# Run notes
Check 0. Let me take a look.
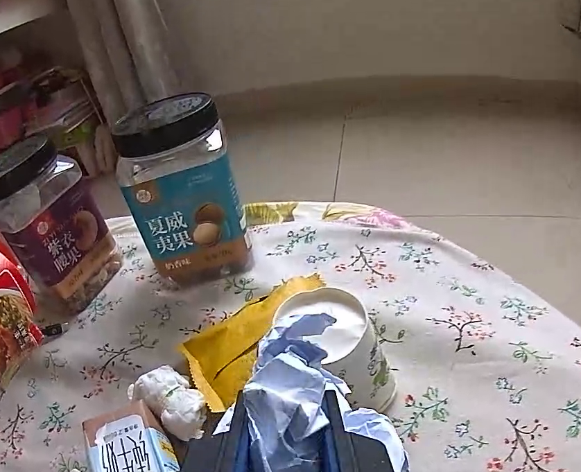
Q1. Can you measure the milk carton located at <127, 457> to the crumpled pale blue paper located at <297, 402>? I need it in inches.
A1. Approximately 6.7 in

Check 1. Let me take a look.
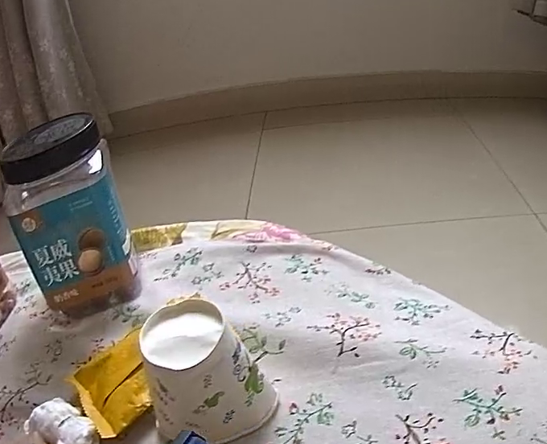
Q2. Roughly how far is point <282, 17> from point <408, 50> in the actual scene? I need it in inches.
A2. Approximately 16.1 in

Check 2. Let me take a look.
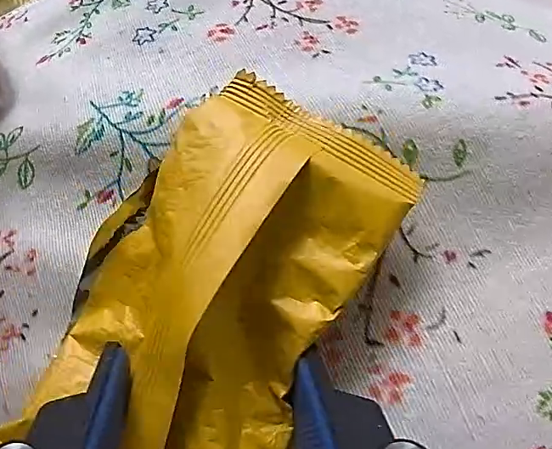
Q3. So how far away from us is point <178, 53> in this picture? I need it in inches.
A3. Approximately 6.9 in

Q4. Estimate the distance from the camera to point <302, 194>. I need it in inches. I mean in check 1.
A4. Approximately 43.8 in

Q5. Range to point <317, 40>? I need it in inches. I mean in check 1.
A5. Approximately 58.9 in

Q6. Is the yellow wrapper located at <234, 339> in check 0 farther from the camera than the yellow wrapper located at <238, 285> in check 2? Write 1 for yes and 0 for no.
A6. 1

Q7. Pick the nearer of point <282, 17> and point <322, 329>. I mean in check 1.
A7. Point <322, 329>

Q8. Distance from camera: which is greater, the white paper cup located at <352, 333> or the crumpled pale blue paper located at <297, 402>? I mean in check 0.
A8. The white paper cup

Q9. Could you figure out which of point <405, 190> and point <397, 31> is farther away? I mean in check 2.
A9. Point <397, 31>

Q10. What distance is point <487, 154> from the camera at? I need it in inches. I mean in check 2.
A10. Approximately 5.5 in

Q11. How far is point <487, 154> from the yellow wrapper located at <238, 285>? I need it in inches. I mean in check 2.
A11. Approximately 3.2 in

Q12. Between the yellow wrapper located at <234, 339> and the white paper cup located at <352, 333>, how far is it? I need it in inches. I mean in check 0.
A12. Approximately 4.4 in

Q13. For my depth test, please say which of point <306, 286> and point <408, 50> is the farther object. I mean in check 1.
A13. Point <408, 50>

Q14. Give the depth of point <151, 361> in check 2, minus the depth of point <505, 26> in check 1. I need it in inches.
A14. -51.0 in

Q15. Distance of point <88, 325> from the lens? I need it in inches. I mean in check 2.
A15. Approximately 4.5 in

